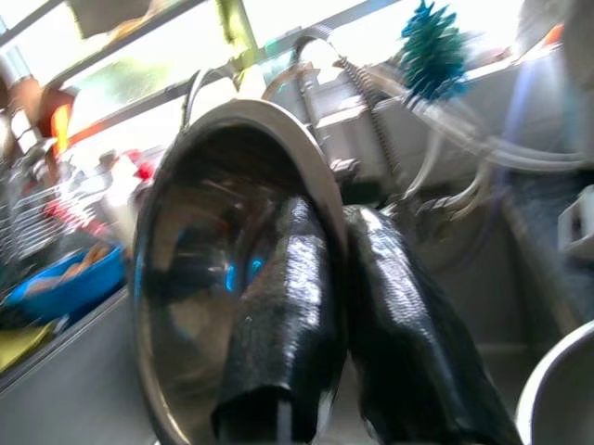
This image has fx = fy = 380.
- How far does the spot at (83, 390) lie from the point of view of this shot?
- Approx. 47.4cm.
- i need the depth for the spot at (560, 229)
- Approx. 31.0cm.
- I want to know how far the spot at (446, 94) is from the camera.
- Approx. 32.1cm.
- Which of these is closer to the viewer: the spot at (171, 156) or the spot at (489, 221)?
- The spot at (171, 156).
